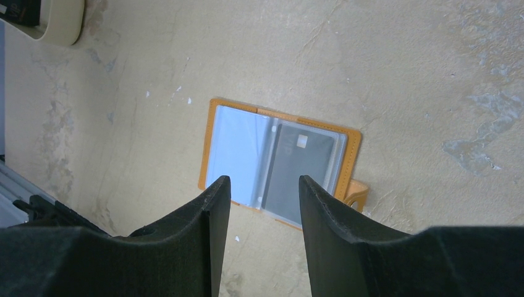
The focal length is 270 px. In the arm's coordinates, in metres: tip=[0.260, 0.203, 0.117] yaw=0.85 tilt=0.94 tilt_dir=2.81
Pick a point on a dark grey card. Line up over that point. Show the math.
Dark grey card: at (303, 150)
Where the gripper would land: (319, 164)
Error right in the picture ≈ -0.013 m
Error up in the picture ≈ 0.014 m
Picture right, in the arm's axes = (cos(yaw), sin(yaw)) = (cos(0.85), sin(0.85)) = (0.660, 0.751)
Picture up, in the arm's axes = (-sin(yaw), cos(yaw)) = (-0.751, 0.660)
Move = error right × picture right + error up × picture up = -0.013 × (0.660, 0.751) + 0.014 × (-0.751, 0.660) = (-0.019, -0.001) m
Goal = tip + move = (0.260, 0.203) + (-0.019, -0.001) = (0.241, 0.202) m
Length of the move = √((-0.019)² + (-0.001)²) = 0.019 m
Lined up already (within 0.02 m)? 0.019 < 0.02, so yes
